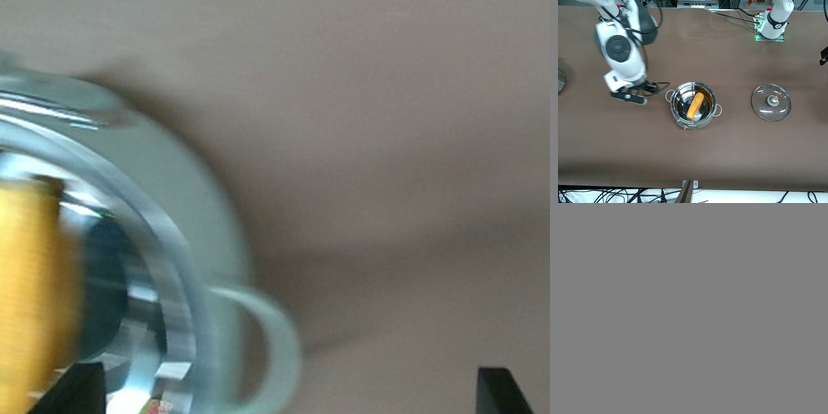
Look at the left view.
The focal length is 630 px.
(1) With 0.2 m more along my pointing direction, would I still be short of the corn at 1,296? (Y/N)
Solution: N.
(2) Relative to my fingertips, how far to the side is the corn at 1,296? Reply in plain English.
Solution: Should be 0.164 m left.
